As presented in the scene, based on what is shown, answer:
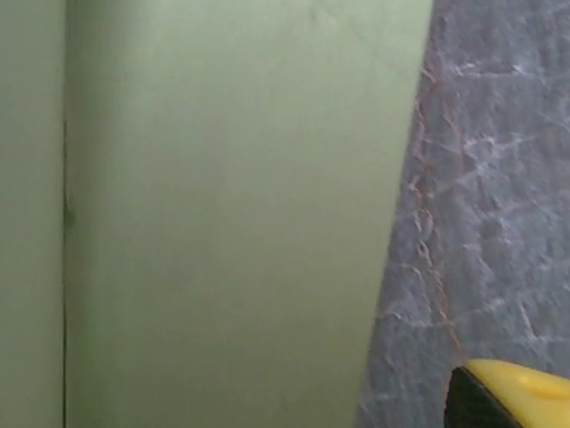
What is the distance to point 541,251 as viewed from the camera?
153mm

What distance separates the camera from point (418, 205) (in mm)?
170

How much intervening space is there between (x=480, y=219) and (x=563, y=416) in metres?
0.091

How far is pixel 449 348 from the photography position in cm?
15.6

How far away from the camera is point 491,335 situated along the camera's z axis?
15.3cm

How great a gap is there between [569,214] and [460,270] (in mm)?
29

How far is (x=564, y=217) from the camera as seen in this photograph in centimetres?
15.3

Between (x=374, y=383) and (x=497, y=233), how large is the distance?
0.163 feet

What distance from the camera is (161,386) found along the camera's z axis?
7.1cm

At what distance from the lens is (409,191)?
0.173 meters

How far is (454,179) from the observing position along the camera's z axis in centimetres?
16.8

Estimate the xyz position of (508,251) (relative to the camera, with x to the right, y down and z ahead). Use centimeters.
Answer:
(5.5, 0.9, 15.6)

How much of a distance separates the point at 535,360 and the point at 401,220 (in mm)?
47

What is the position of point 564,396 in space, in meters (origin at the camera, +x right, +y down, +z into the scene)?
(0.035, 0.023, 0.080)

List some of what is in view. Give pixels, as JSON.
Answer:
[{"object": "box", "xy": [223, 176]}]
